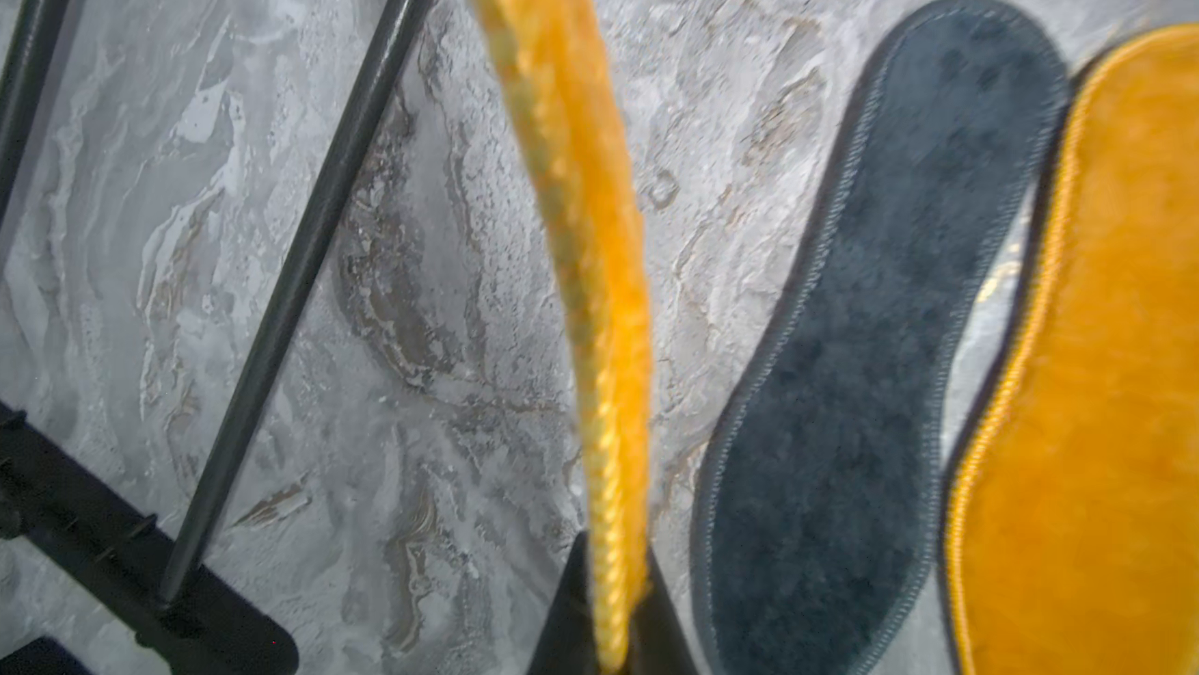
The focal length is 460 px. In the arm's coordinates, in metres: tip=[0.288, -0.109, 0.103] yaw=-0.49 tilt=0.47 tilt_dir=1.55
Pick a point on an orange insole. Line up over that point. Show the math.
Orange insole: pixel (1087, 548)
Going straight down, the gripper lands at: (669, 417)
Offset right in the image ≈ 0.143 m
Offset up in the image ≈ -0.034 m
Image right, in the arm's axes = (cos(yaw), sin(yaw)) = (cos(-0.49), sin(-0.49)) = (0.882, -0.471)
Image up, in the arm's axes = (-sin(yaw), cos(yaw)) = (0.471, 0.882)
Move = offset right × image right + offset up × image up = 0.143 × (0.882, -0.471) + (-0.034) × (0.471, 0.882) = (0.110, -0.097) m
Target = tip + move = (0.288, -0.109) + (0.110, -0.097) = (0.398, -0.206) m
Distance to move = √(0.110² + (-0.097)²) = 0.147 m
Lined up before moving (within 0.02 m)? 0.147 ≥ 0.02, so no
